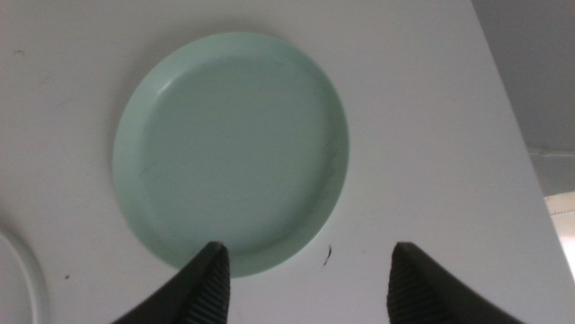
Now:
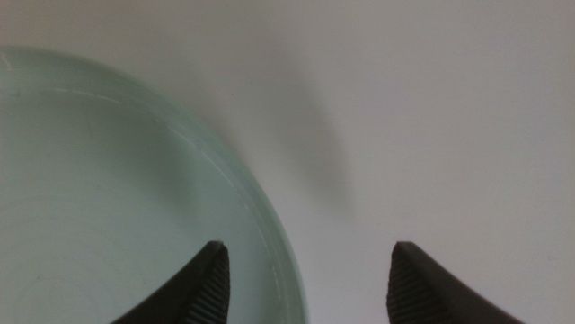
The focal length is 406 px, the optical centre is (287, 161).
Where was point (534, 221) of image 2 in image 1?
[458, 90]
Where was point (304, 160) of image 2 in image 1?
[351, 75]
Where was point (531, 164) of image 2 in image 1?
[452, 65]
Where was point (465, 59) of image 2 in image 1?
[417, 26]
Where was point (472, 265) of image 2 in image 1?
[432, 113]
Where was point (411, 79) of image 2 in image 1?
[395, 37]
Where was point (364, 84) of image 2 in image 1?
[375, 41]
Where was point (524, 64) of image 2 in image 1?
[442, 25]
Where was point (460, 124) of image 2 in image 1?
[419, 52]
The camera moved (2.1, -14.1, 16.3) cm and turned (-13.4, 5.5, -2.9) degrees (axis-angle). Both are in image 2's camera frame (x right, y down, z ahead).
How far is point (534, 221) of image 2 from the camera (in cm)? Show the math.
Same point in image 1: (458, 90)
Lens distortion: small
Corrected for the turn = (458, 90) rotated by (13.4, -5.5, 2.9) degrees = (429, -1)
Parallax in y = -1 - 221 = -222 px
Pixels from centre = -1 - 161 = -162 px
Depth = (focal length * move down - pixels from centre * move ahead) / parallax = (406 * (-14.1) - (-162) * 16.3) / (-222) = (-5724.6 - (-2640.6)) / (-222) = -3084 / (-222) = 13.9 cm
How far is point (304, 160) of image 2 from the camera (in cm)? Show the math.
Same point in image 1: (351, 75)
Lens distortion: small
Corrected for the turn = (351, 75) rotated by (13.4, -5.5, 2.9) degrees = (322, -27)
Parallax in y = -27 - 160 = -187 px
Pixels from centre = -27 - 161 = -188 px
Depth = (focal length * move down - pixels from centre * move ahead) / parallax = (406 * (-14.1) - (-188) * 16.3) / (-187) = (-5724.6 - (-3064.4)) / (-187) = -2660.2 / (-187) = 14.2 cm
